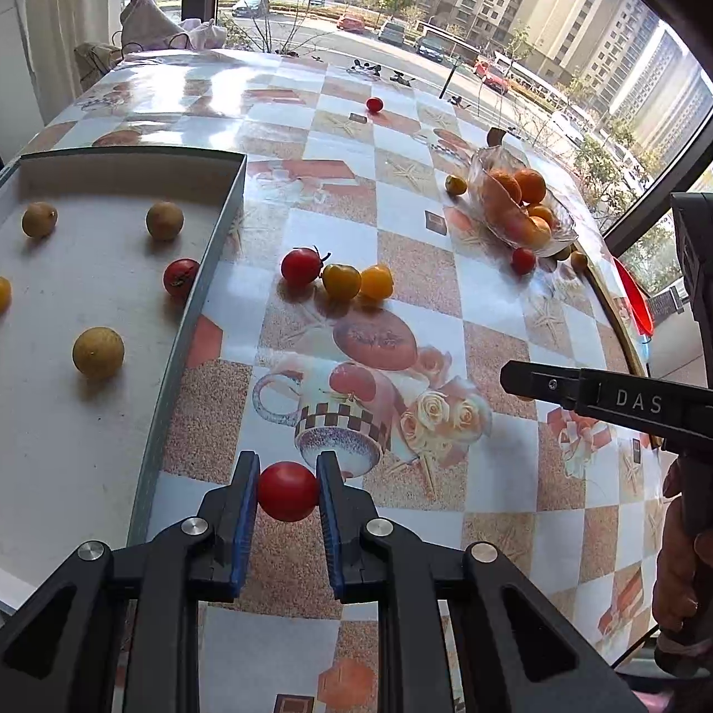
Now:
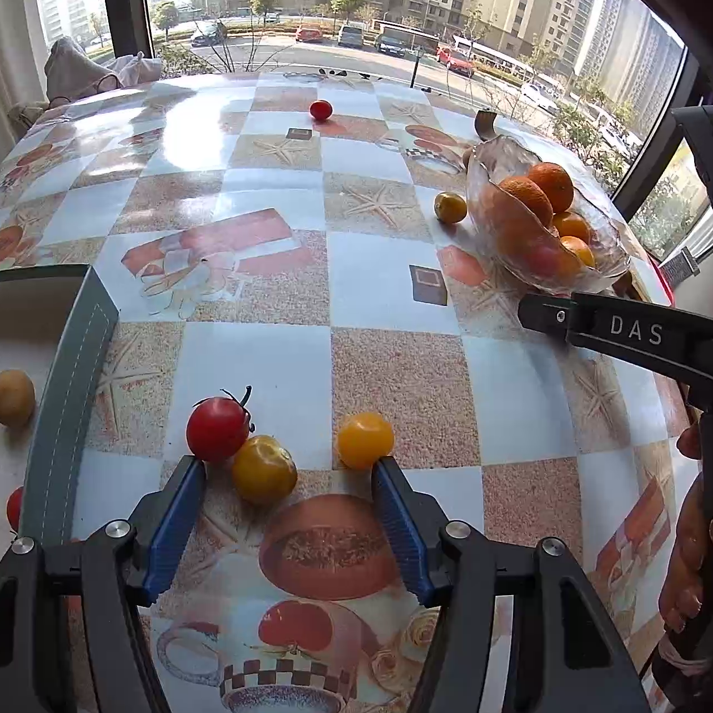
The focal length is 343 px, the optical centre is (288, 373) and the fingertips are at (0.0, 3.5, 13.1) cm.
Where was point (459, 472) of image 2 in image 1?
[449, 318]
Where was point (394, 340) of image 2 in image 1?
[413, 243]
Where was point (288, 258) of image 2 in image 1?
[353, 189]
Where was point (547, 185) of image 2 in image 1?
[524, 182]
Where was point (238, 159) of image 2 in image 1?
[316, 125]
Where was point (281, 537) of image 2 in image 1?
[346, 324]
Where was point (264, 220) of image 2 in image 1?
[337, 166]
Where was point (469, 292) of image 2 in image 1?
[460, 233]
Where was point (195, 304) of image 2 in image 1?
[295, 199]
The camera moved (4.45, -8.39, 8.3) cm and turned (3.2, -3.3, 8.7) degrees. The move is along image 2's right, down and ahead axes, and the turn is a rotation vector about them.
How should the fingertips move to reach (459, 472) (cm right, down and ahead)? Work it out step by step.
In image 1: (449, 318)
Lens distortion: too large to triangulate
Depth ≈ 12.6 cm
Right of the camera ≈ 7.1 cm
Down from the camera ≈ 4.1 cm
From the fingertips = (right, down, depth) - fingertips = (7.1, 4.1, 12.6) - (0.0, 3.5, 13.1) = (7.1, 0.6, -0.5) cm
Between the fingers? no
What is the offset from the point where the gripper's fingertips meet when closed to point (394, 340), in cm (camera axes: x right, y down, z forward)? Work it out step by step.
In image 1: (413, 243)
Lens distortion: too large to triangulate
Depth ≈ 15.1 cm
Right of the camera = (x - centre x) × depth / focal length = (394 - 288) × 15.1 / 343 = 4.7 cm
Down from the camera = (y - centre y) × depth / focal length = (340 - 373) × 15.1 / 343 = -1.5 cm
From the fingertips = (right, down, depth) - fingertips = (4.7, -1.5, 15.1) - (0.0, 3.5, 13.1) = (4.7, -5.0, 2.0) cm
Between the fingers? no
